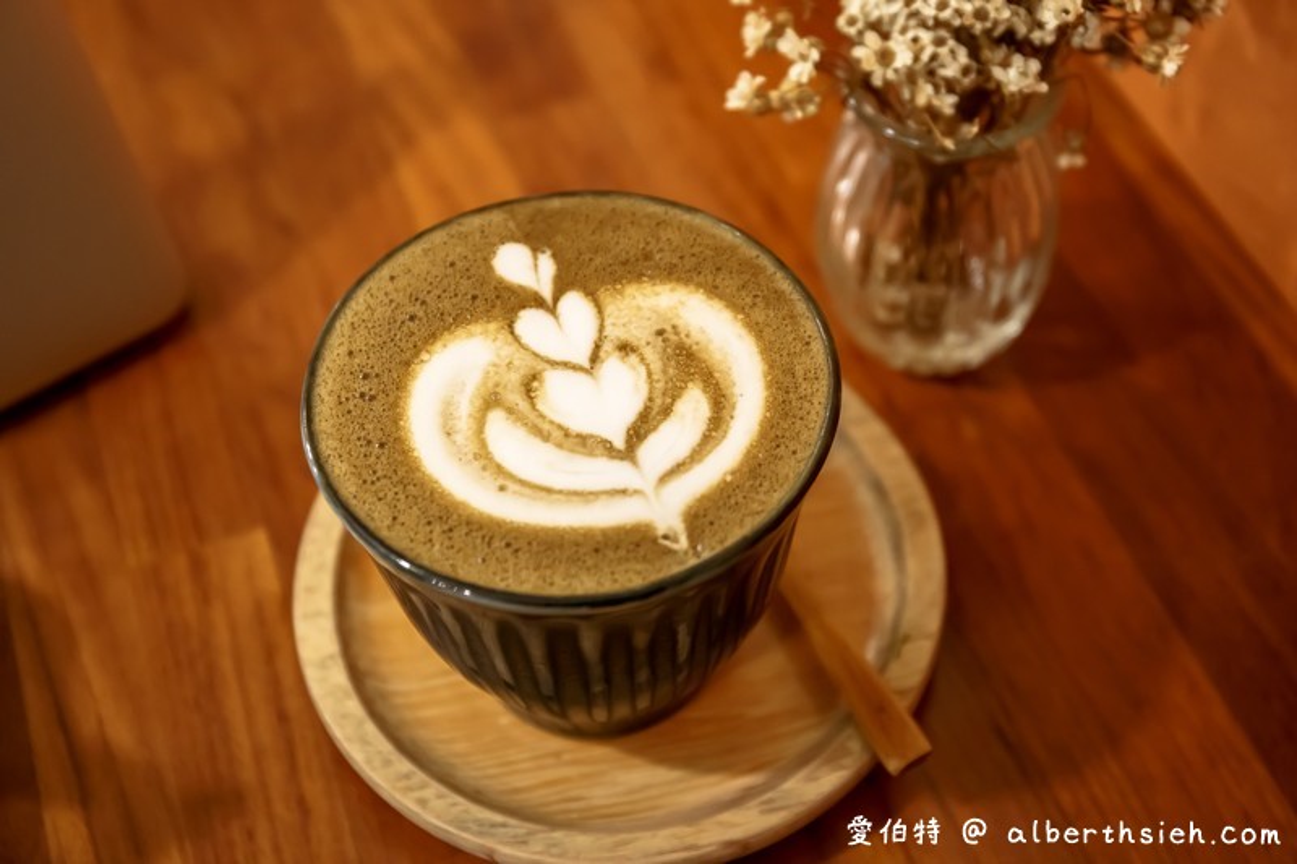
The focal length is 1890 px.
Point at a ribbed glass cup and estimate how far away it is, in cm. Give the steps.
Position in the image: (599, 631)
Edges: (428, 641), (783, 553)
Size in pixels = sqrt((783 - 428)^2 + (641 - 553)^2) = 366 px
True size: about 6.6 cm
Distance = focal length * true size / size in pixels = 1890 * 6.6 / 366 = 34.1 cm
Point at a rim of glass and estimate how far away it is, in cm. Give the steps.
Position in the image: (592, 598)
Edges: (320, 491), (840, 404)
Size in pixels = sqrt((840 - 320)^2 + (491 - 404)^2) = 527 px
True size: about 9.1 cm
Distance = focal length * true size / size in pixels = 1890 * 9.1 / 527 = 32.6 cm
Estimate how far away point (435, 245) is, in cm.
37.4
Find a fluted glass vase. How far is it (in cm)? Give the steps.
Position in the image: (939, 235)
Edges: (881, 355), (1056, 89)
Size in pixels = sqrt((1056 - 881)^2 + (355 - 89)^2) = 318 px
True size: about 7.3 cm
Distance = focal length * true size / size in pixels = 1890 * 7.3 / 318 = 43.4 cm
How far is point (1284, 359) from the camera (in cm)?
45.3
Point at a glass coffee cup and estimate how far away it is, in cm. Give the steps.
Position in the image: (574, 446)
Edges: (530, 198), (628, 728)
Size in pixels = sqrt((628 - 530)^2 + (728 - 198)^2) = 539 px
True size: about 10.0 cm
Distance = focal length * true size / size in pixels = 1890 * 10.0 / 539 = 35.1 cm
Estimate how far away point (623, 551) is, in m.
0.331
